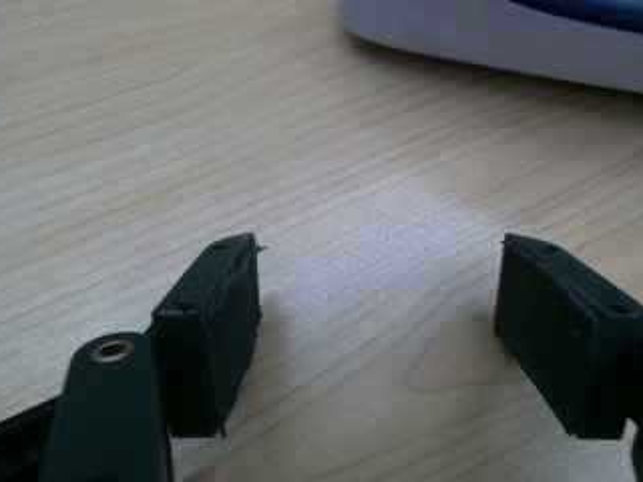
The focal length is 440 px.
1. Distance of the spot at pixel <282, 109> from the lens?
I'd estimate 14.5 centimetres.
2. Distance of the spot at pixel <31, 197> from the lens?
I'd estimate 13.0 centimetres.
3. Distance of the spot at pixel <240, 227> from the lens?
I'd estimate 12.2 centimetres.
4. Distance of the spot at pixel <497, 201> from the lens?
I'd estimate 12.4 centimetres.
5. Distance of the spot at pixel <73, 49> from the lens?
I'd estimate 16.4 centimetres.
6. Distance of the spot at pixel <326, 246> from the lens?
I'd estimate 11.9 centimetres.
